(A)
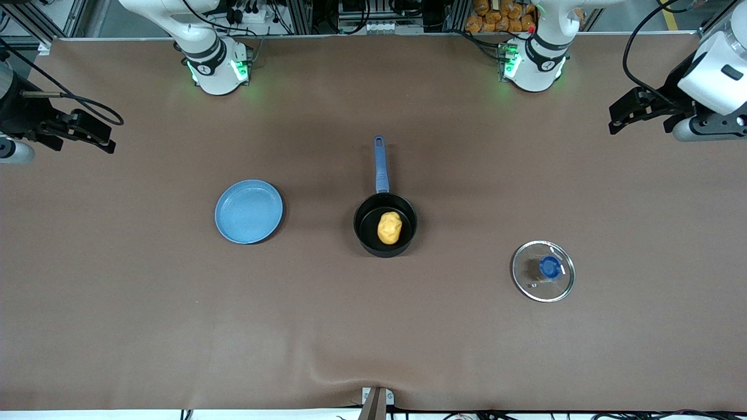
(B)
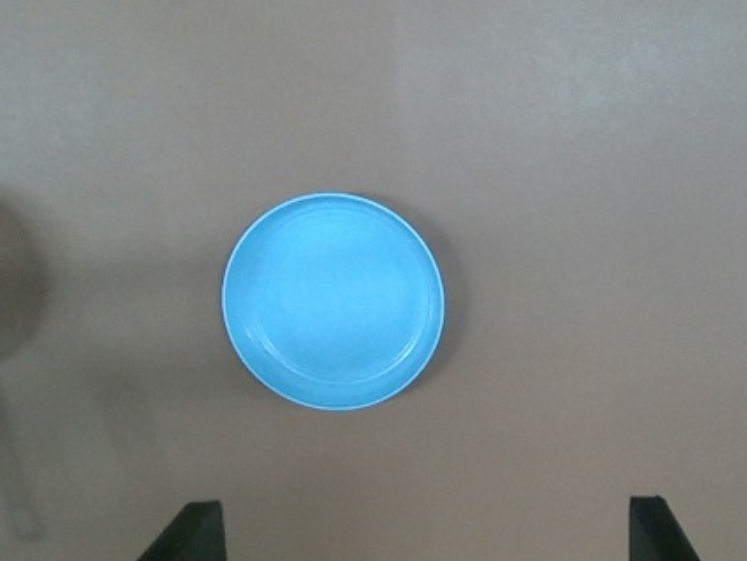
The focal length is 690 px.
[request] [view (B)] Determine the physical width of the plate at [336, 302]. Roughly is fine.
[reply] 20 cm.
